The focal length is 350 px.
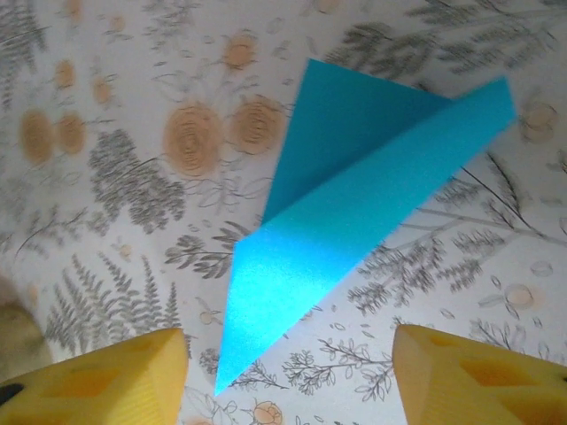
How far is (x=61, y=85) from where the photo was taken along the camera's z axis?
0.773ft

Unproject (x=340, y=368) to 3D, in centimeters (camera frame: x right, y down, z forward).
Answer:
(2.8, 7.9, 17.4)

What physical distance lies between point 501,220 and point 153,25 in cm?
20.4

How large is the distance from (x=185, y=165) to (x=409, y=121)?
123 mm

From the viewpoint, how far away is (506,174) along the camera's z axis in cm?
13.3

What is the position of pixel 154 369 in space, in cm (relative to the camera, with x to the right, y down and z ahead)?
(-2.8, 3.3, 7.3)

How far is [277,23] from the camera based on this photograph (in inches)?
6.47

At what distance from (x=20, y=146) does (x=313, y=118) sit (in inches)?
9.53

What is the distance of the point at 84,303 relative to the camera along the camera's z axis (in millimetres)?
257

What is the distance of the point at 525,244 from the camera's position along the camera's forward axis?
0.134 m

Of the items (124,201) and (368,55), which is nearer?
(368,55)

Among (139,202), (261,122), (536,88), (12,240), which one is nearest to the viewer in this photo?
(536,88)

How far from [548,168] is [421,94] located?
55 mm

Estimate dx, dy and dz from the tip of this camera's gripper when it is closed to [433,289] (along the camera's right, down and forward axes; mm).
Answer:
(63, -2, 57)

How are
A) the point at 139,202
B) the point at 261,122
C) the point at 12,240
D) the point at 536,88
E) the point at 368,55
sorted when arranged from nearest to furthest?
1. the point at 536,88
2. the point at 368,55
3. the point at 261,122
4. the point at 139,202
5. the point at 12,240

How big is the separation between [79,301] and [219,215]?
152 mm

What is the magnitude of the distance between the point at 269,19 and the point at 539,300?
0.557 ft

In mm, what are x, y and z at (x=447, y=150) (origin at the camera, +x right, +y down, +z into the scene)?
(61, -23, 130)

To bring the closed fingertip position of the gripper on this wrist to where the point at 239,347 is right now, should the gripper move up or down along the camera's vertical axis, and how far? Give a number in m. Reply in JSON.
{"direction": "down", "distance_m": 0.038}

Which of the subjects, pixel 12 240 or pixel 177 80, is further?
pixel 12 240

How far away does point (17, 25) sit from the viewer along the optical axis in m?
0.247

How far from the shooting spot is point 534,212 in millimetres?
131

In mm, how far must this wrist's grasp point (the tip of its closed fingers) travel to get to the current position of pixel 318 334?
89

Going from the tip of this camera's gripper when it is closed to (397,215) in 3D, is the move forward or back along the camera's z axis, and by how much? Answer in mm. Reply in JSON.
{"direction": "forward", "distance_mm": 49}

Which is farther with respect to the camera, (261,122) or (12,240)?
(12,240)

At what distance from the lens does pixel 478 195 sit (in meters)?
0.138

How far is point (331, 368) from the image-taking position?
0.579ft
